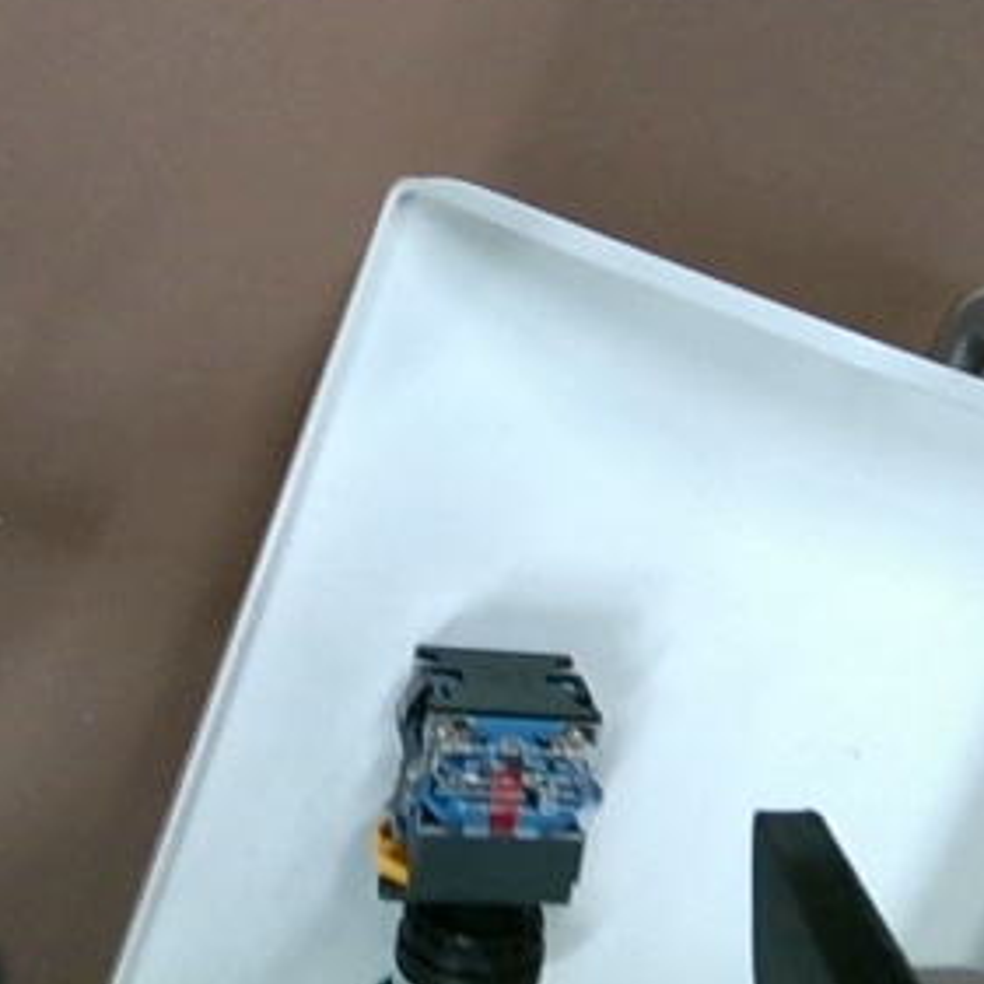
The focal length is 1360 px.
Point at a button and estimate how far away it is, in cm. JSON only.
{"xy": [488, 852], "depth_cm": 24.6}
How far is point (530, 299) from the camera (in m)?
0.257
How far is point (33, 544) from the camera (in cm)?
33.9
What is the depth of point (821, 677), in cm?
28.4
